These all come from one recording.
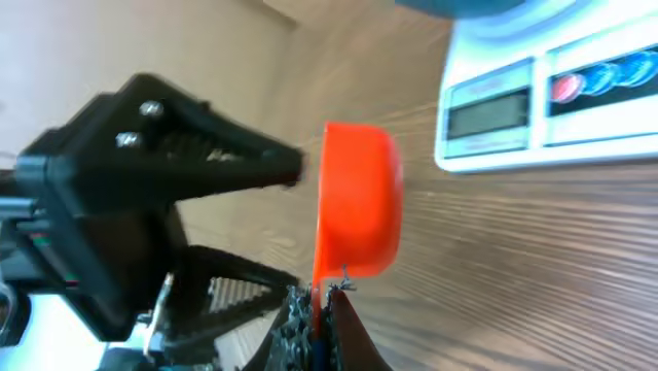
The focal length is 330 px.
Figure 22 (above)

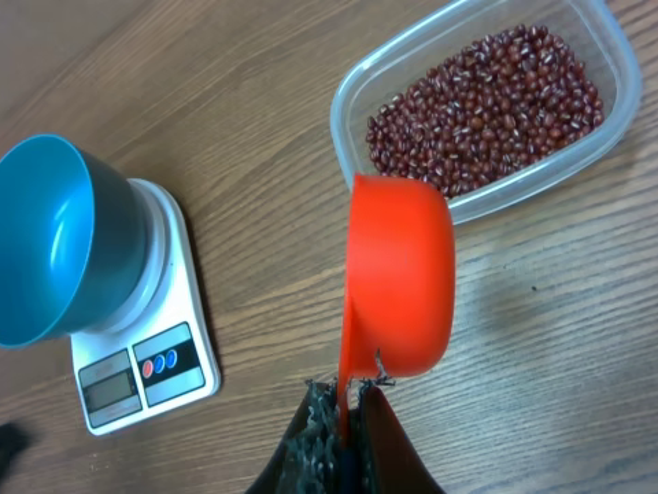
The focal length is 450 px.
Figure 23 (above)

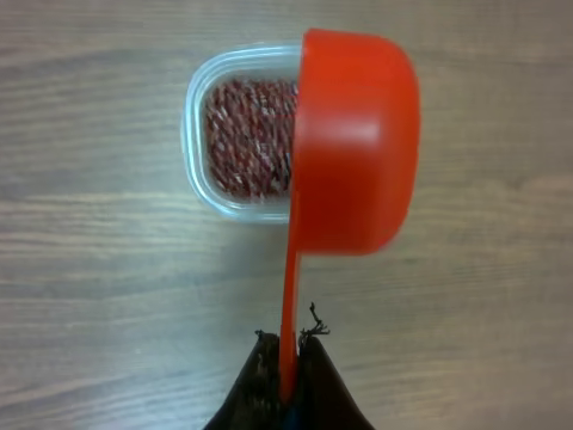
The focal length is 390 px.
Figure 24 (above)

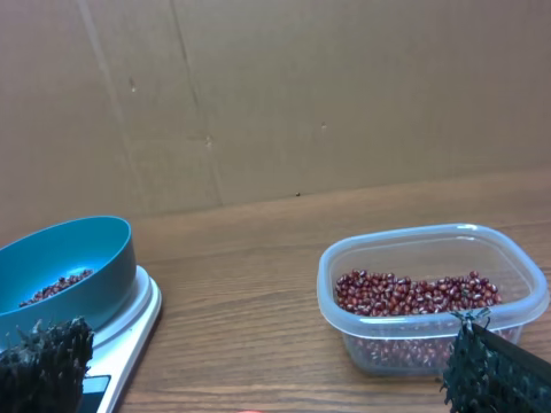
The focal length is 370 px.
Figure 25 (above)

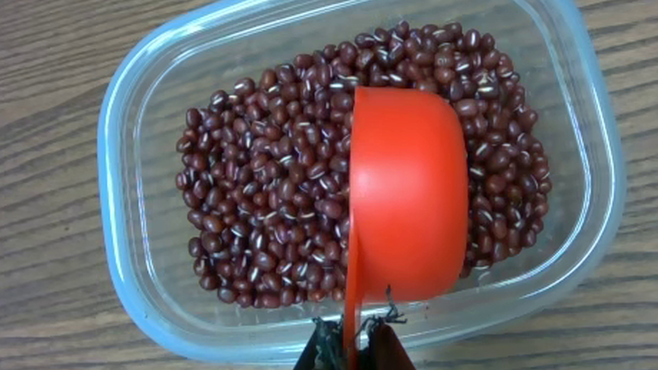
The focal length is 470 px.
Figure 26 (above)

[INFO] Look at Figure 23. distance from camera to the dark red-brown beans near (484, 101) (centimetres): 26
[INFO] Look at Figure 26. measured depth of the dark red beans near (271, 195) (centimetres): 17
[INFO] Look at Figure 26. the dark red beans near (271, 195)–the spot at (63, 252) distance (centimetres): 14
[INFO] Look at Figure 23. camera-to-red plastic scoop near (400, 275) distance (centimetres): 10
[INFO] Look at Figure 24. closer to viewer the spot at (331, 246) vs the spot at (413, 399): spot at (331, 246)
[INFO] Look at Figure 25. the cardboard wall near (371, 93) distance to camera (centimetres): 57
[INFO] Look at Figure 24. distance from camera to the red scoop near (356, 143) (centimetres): 9
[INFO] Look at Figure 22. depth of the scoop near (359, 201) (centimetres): 10
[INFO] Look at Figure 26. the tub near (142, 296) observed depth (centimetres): 15
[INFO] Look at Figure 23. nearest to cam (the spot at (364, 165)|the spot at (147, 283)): spot at (364, 165)
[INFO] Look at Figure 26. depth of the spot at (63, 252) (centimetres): 25
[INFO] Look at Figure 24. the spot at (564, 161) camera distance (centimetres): 36
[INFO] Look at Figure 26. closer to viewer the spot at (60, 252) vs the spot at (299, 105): spot at (299, 105)
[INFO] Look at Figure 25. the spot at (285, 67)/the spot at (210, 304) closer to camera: spot at (210, 304)
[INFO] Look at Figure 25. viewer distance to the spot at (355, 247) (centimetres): 34
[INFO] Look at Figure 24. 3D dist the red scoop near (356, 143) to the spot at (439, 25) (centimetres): 32
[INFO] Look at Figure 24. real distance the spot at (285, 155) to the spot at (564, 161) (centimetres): 28
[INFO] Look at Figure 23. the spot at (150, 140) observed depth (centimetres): 47
